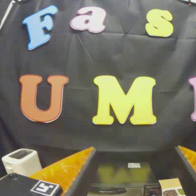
The distance from the camera to point (63,53) is 89.4 centimeters.
Comparing how far point (112,22) and the black toaster oven at (123,190) are from the camera, the nearer is the black toaster oven at (123,190).
The white toaster at (21,161) appears at a camera distance of 61.5 centimeters.
From the lens, point (58,107) is about 87.0 centimeters away.
The white toaster at (21,161) and the black toaster oven at (123,190) are 49.6 centimeters apart.
